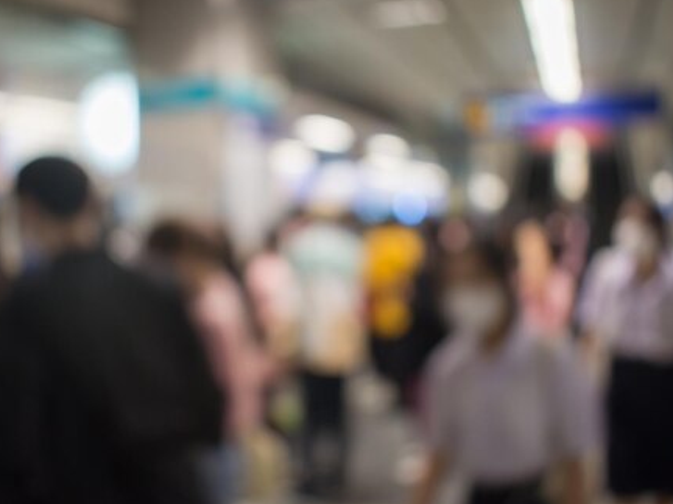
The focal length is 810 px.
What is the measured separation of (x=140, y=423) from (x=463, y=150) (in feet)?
68.7

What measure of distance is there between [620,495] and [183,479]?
2312 millimetres

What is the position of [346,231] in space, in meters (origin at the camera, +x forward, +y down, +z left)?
(4.60, -0.12, -0.06)

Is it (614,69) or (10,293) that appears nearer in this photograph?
(10,293)

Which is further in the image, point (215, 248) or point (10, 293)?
point (215, 248)

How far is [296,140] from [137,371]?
33.9 ft

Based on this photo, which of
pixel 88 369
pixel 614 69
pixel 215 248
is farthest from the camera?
pixel 614 69

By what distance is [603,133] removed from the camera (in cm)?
1304

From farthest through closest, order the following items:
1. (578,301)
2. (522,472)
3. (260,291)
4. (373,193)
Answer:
(373,193) → (578,301) → (260,291) → (522,472)

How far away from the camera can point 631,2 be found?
25.4 feet

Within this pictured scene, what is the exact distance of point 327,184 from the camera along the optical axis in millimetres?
10499

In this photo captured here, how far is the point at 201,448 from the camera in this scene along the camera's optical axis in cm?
178

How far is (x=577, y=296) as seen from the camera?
604cm

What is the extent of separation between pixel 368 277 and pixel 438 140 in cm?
1657

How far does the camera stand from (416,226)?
7402 mm

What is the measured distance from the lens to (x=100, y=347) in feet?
5.24

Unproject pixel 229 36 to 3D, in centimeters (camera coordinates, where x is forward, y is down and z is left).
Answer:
(631, -170, 84)

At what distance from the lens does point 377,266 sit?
17.7ft

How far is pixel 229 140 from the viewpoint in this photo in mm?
6253

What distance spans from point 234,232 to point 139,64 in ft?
5.35

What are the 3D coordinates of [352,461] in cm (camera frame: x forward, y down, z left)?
(528, 136, -10)

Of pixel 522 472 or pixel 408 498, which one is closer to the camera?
pixel 522 472

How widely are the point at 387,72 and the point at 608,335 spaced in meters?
8.70
